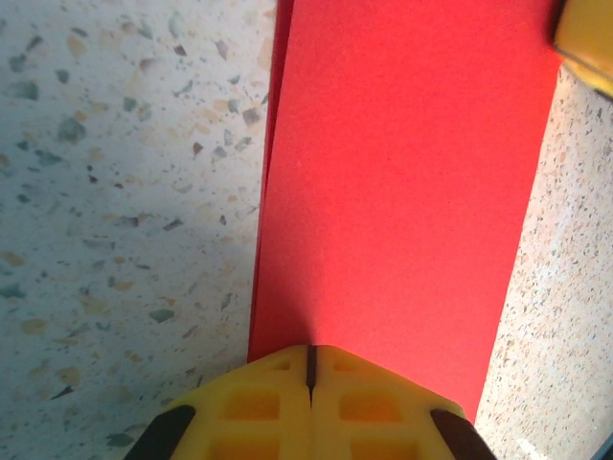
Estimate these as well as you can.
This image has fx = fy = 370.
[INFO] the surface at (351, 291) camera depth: 4 in
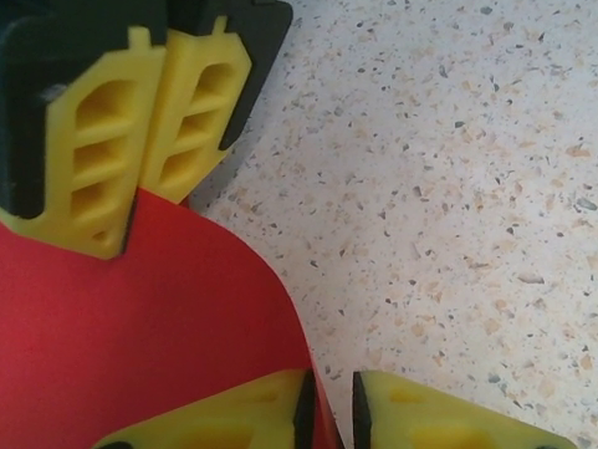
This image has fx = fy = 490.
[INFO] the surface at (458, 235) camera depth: 5 in
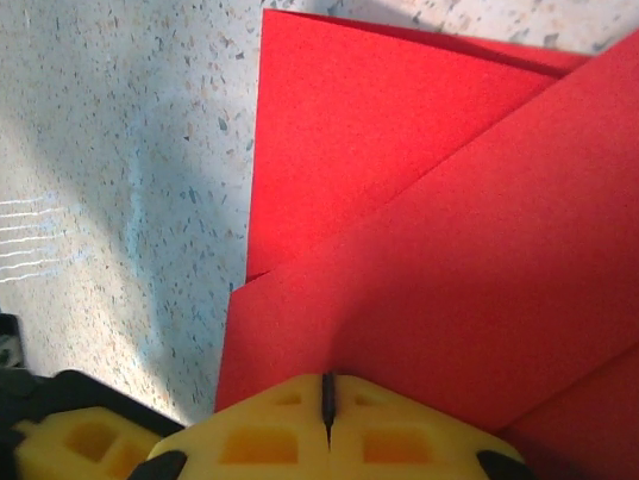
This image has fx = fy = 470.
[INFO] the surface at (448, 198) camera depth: 3 in
